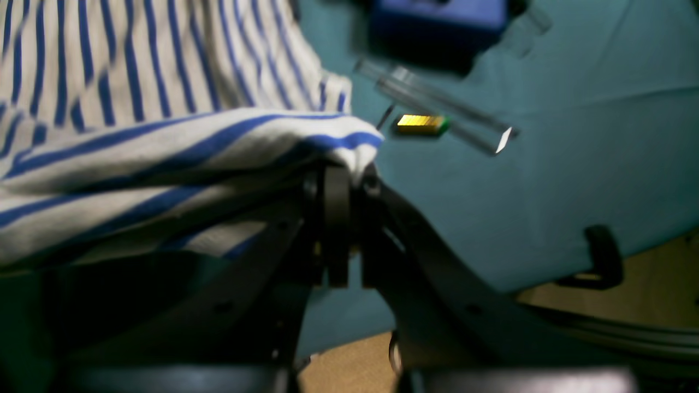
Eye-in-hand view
checking depth order, the spot at pixel (539, 194) or the spot at pixel (294, 84) nearer the camera?
A: the spot at pixel (539, 194)
B: the spot at pixel (294, 84)
Answer:
B: the spot at pixel (294, 84)
From the spot at pixel (539, 194), how far is the spot at pixel (489, 165)?
A: 11.1cm
B: 6.8cm
Answer:
B: 6.8cm
camera to the spot at pixel (521, 277) distance pls
A: 285.6cm
B: 28.9cm
C: 62.0cm
D: 133.1cm
Answer:
B: 28.9cm
